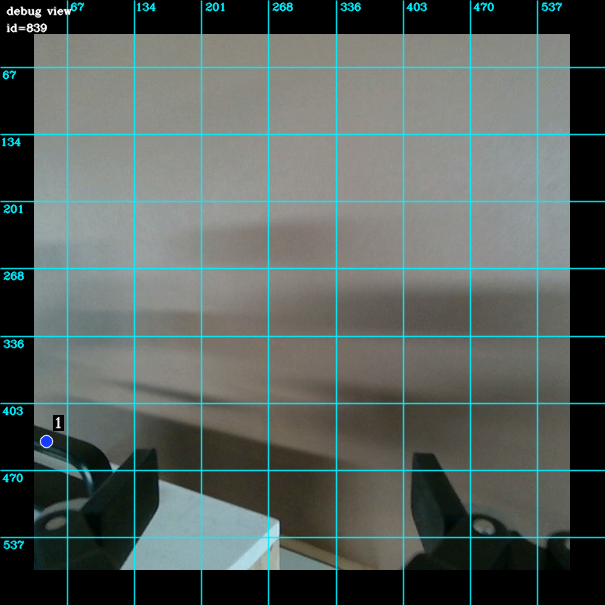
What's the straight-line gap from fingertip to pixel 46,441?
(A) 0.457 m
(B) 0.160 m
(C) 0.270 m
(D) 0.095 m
(B)
